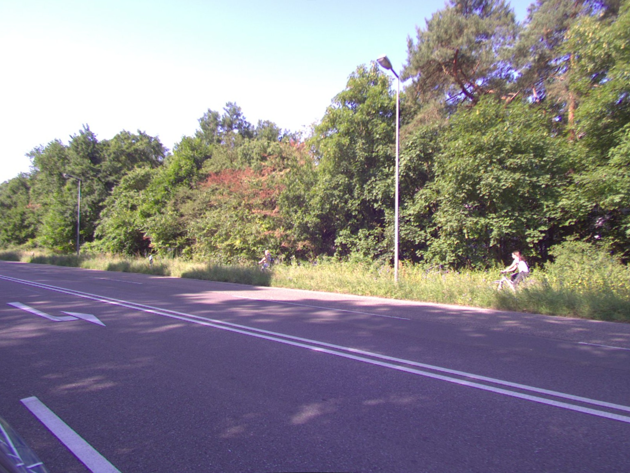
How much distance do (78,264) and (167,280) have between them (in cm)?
1584

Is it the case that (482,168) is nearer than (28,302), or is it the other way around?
(28,302)

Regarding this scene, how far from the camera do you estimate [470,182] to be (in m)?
15.8

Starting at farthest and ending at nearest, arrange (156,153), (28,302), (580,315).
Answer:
1. (156,153)
2. (28,302)
3. (580,315)

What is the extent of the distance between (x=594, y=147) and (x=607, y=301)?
10962 mm

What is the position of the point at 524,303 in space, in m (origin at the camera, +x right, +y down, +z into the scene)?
(5.22, 1.61, 9.81)

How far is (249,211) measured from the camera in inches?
1073

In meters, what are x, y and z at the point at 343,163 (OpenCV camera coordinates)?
(1.65, -4.08, 22.62)

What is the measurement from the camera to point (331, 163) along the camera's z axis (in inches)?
863

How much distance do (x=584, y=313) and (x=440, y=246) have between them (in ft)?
28.5

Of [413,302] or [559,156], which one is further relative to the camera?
[559,156]

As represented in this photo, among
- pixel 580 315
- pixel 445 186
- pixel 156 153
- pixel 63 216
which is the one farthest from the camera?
pixel 156 153

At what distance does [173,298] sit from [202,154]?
2548 centimetres

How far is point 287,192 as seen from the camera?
23115mm

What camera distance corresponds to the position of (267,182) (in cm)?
2586

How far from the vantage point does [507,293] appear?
10.1m

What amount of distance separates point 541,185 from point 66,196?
179 ft

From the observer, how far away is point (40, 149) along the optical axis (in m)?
56.6

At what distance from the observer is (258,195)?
2713 centimetres

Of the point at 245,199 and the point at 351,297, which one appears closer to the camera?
the point at 351,297

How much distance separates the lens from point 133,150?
4740 centimetres

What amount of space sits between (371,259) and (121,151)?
130 feet

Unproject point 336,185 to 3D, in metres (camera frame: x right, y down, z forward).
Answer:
(1.27, -2.93, 23.10)
